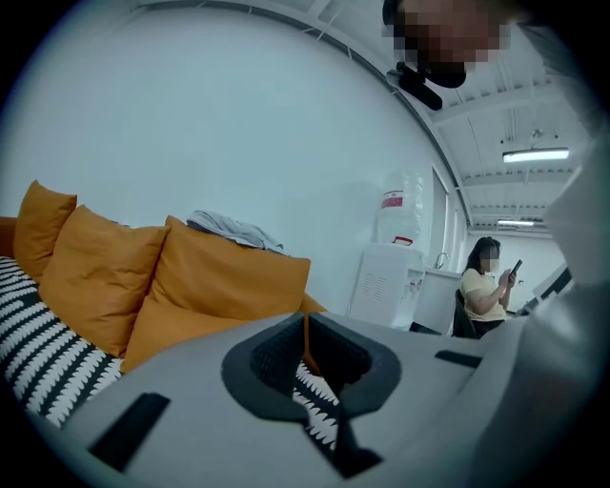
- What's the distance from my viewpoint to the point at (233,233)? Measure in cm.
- Its depth is about 44.8 centimeters.
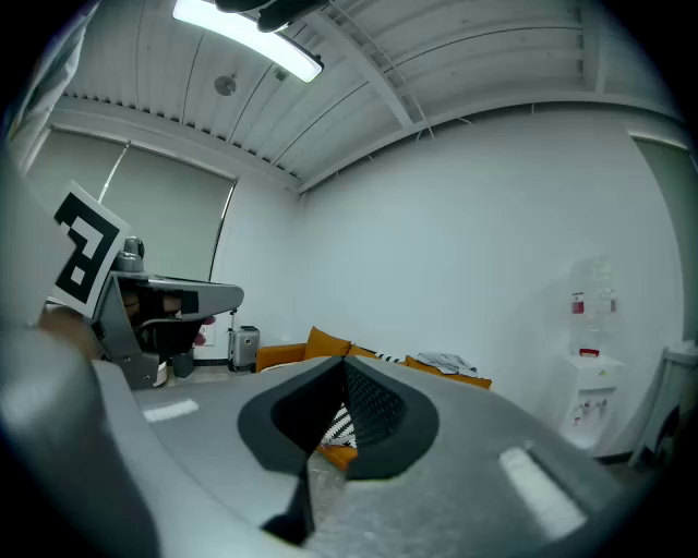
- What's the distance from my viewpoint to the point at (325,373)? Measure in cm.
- Its depth is about 8.6 centimeters.
